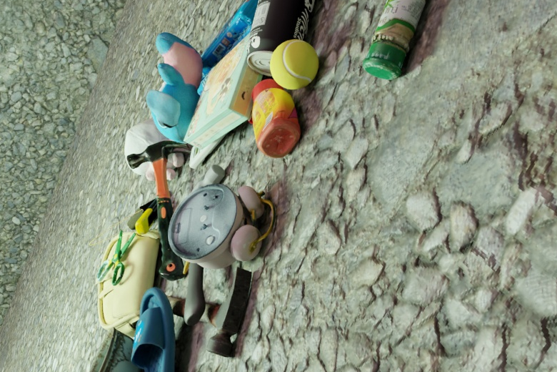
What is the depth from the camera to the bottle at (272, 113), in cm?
92.4
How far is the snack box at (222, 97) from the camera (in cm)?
107.1
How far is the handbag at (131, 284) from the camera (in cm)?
127.7
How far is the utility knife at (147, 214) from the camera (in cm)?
130.3
